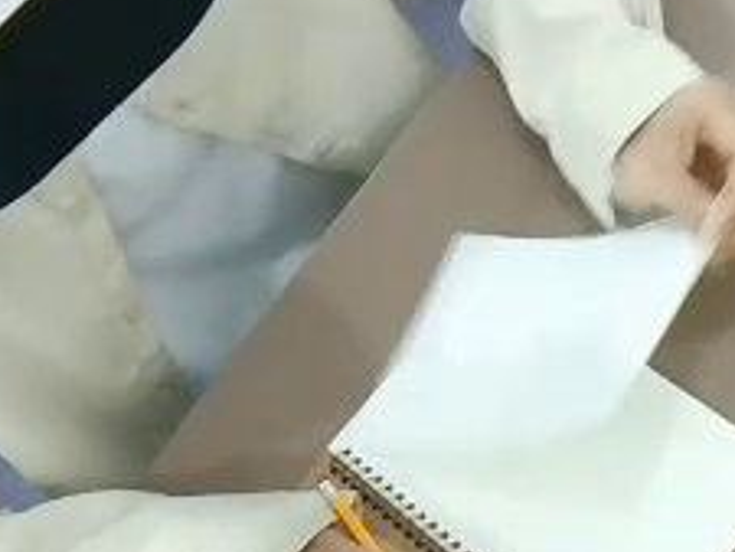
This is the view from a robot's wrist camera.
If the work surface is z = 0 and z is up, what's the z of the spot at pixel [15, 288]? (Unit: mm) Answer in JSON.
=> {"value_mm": 115}
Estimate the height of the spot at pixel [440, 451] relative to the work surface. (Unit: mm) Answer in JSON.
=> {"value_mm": 0}
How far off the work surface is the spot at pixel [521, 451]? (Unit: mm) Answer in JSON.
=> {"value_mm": 0}
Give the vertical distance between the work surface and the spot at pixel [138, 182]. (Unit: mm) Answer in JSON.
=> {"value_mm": 86}
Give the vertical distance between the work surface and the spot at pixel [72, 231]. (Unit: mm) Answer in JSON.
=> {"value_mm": 110}
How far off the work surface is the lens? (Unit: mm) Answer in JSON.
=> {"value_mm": 559}
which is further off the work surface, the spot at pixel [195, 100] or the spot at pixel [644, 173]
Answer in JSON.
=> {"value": "spot at pixel [195, 100]"}
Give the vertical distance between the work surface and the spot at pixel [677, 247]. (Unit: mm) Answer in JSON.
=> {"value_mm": 54}
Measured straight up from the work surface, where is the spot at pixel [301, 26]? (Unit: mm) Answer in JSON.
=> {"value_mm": 93}
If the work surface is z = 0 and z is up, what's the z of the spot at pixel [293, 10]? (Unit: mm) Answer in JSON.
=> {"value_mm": 104}
